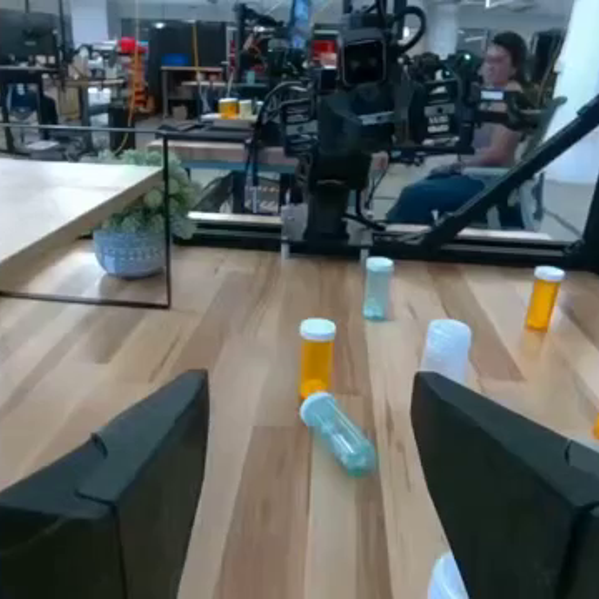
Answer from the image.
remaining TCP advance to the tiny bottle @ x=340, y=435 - 8.4 in
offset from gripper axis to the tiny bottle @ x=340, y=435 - right by 1.4 in and down by 5.9 in
